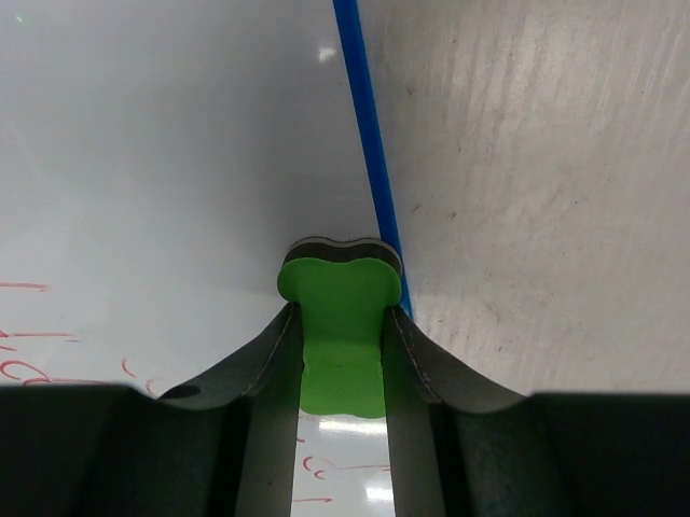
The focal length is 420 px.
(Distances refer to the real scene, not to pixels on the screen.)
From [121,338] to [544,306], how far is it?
0.566 feet

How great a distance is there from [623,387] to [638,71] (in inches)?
4.80

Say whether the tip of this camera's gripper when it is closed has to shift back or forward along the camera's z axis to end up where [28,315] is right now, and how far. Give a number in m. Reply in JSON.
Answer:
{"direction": "forward", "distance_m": 0.026}

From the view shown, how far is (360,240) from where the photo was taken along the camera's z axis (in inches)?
5.71

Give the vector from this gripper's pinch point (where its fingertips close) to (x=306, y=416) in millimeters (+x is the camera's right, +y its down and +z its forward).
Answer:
(-16, 54, 44)

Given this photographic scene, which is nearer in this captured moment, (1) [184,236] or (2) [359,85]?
(2) [359,85]

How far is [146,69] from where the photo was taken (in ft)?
0.40

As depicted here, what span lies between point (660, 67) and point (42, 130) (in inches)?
7.27

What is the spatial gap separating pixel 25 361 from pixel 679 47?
0.27 metres

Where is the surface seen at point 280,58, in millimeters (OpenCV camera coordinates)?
(-18, -58, 118)

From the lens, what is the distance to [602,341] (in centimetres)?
15.8

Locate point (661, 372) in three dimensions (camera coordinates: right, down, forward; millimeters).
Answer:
(125, 43, 163)

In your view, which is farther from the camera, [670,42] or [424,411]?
[670,42]

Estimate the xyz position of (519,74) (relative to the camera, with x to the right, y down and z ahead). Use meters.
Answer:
(0.048, -0.052, 0.115)

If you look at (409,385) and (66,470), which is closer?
(66,470)

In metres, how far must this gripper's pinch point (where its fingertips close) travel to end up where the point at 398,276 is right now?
0.03

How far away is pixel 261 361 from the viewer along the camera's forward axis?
9.0 cm

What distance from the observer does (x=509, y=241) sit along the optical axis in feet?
0.46

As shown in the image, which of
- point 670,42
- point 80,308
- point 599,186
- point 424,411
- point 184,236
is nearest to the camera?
point 424,411

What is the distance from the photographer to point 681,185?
0.13m

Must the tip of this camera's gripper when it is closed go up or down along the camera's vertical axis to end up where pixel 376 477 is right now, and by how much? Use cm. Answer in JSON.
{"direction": "down", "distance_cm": 9.3}

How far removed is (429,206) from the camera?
0.448ft

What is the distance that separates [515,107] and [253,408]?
10.8cm

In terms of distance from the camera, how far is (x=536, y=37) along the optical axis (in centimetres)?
11.0

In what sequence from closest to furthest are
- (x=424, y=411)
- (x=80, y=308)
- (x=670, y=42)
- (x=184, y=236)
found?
(x=424, y=411) < (x=670, y=42) < (x=184, y=236) < (x=80, y=308)

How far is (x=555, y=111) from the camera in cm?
11.9

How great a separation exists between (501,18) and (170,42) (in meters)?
0.09
